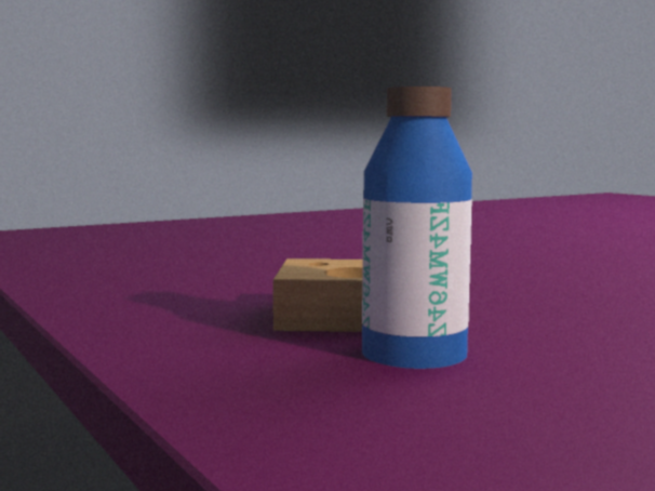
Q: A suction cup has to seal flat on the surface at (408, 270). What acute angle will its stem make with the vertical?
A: 90°.
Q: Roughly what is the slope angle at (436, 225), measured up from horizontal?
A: 90°.
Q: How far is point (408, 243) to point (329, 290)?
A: 81mm.
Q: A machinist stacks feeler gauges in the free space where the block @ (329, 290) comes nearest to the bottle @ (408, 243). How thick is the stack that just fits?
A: 13mm.
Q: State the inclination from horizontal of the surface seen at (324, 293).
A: 90°.
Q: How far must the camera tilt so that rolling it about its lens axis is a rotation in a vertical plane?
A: 8°.
